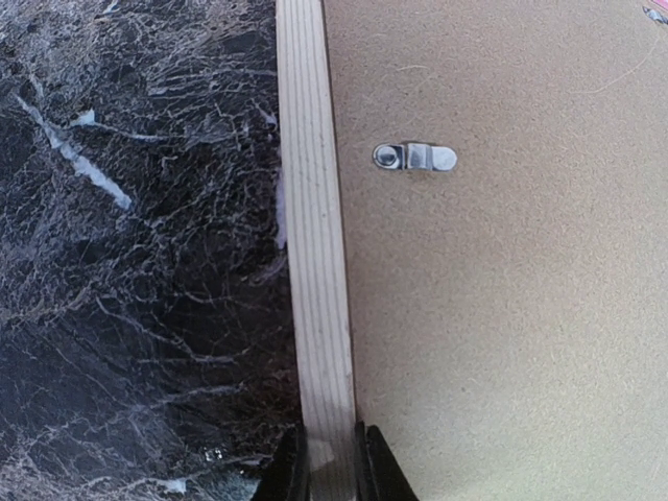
depth to the spot at pixel x=582, y=340 (mm): 103
est. distance the spot at pixel x=582, y=340 to the spot at pixel x=479, y=251 (mm): 55
distance between the spot at pixel x=212, y=198 and the spot at pixel x=517, y=158 (mm): 101
the spot at pixel x=47, y=140 camera depth (mm): 105
